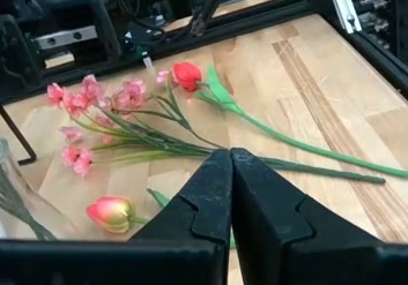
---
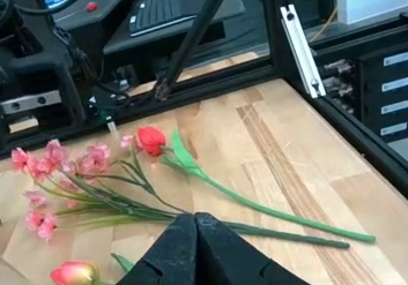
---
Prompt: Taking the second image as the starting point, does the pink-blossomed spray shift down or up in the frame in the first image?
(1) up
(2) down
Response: 1

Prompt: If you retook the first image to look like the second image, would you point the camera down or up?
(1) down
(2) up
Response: 2

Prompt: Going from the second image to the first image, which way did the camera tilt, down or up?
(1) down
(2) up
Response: 1

